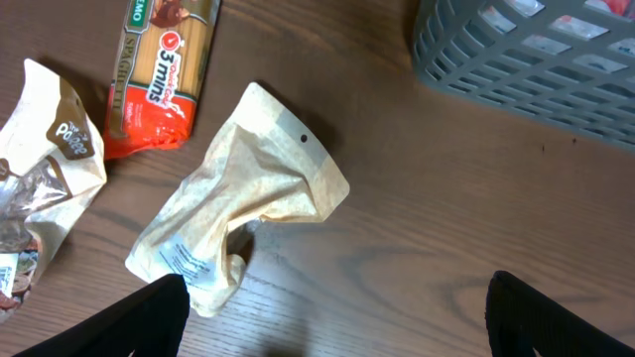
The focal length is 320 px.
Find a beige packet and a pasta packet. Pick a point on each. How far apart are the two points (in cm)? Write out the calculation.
Beige packet: pixel (268, 178), depth: about 29.7 cm
Pasta packet: pixel (169, 25), depth: about 30.3 cm
Offset across the image: about 17.4 cm
Depth offset = 30.3 - 29.7 = 0.6 cm
Straight-line distance = sqrt(offset across the image^2 + depth offset^2) = sqrt(17.4^2 + 0.6^2) = 17.4 cm
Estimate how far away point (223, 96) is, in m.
0.338
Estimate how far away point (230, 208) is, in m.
0.288
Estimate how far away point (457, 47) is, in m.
0.237
